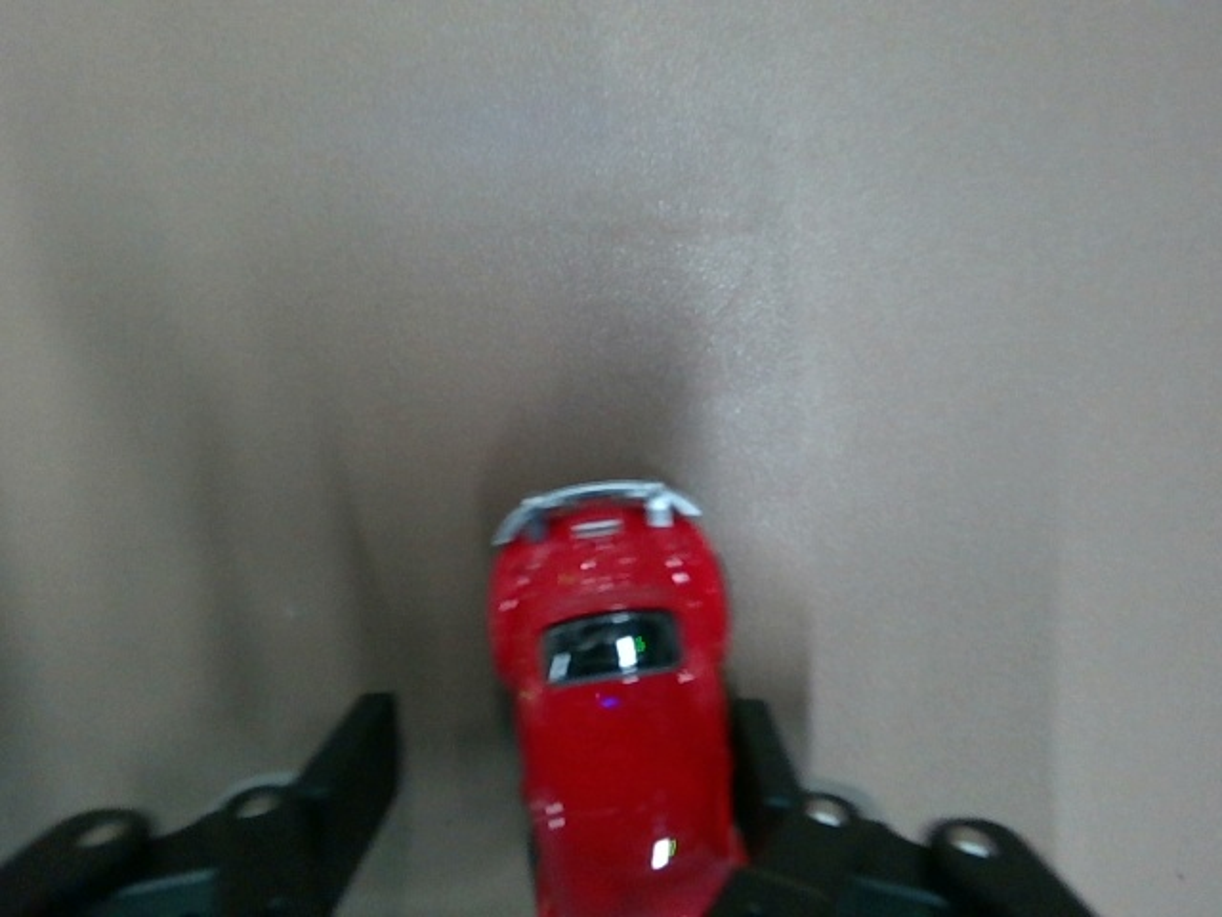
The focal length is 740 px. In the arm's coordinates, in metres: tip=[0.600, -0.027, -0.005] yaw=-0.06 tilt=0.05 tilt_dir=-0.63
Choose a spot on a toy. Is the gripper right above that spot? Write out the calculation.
Toy: pixel (613, 726)
Going straight down, the gripper lands at: (566, 730)
Offset right in the image: about 0.009 m
Offset up in the image: about 0.021 m
Image right, in the arm's axes = (cos(yaw), sin(yaw)) = (cos(-0.06), sin(-0.06)) = (0.998, -0.060)
Image up, in the arm's axes = (-sin(yaw), cos(yaw)) = (0.060, 0.998)
Move = offset right * image right + offset up * image up = 0.009 * (0.998, -0.060) + 0.021 * (0.060, 0.998) = (0.010, 0.020) m
Target = tip + move = (0.600, -0.027) + (0.010, 0.020) = (0.610, -0.007) m
Length of the move = sqrt(0.010^2 + 0.020^2) = 0.022 m
Lined up (within 0.02 m)? 0.022 >= 0.02, so no
